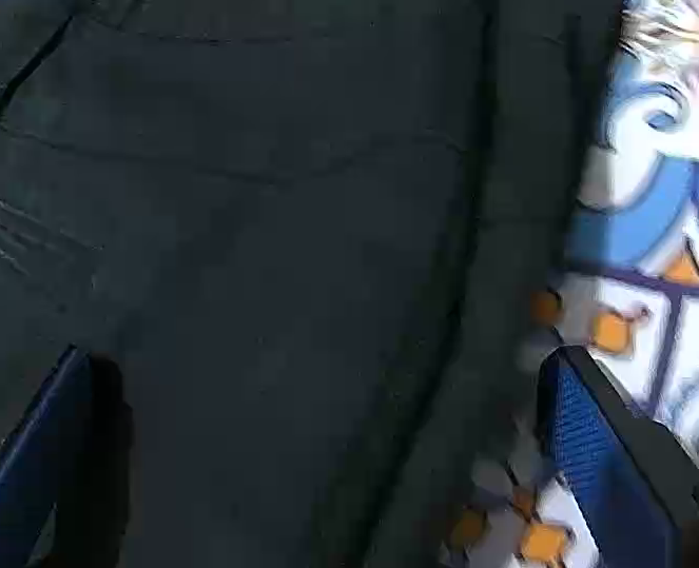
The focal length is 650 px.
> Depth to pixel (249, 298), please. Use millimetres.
~119 millimetres
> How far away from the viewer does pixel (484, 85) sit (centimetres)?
~12.3 centimetres
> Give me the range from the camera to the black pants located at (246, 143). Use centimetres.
~13.6 centimetres
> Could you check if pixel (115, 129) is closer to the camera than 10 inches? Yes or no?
Yes
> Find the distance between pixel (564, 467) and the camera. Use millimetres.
~101 millimetres
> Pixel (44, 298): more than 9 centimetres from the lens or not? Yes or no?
Yes
